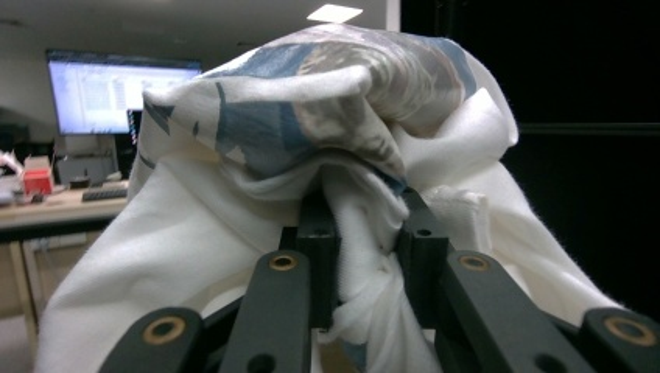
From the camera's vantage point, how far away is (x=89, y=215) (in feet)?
3.054

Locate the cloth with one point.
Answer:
(312,117)

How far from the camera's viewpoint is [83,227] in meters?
0.926

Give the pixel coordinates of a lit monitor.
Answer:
(117,94)

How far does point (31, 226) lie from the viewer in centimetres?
87.1

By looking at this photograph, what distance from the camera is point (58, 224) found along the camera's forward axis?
2.941 feet
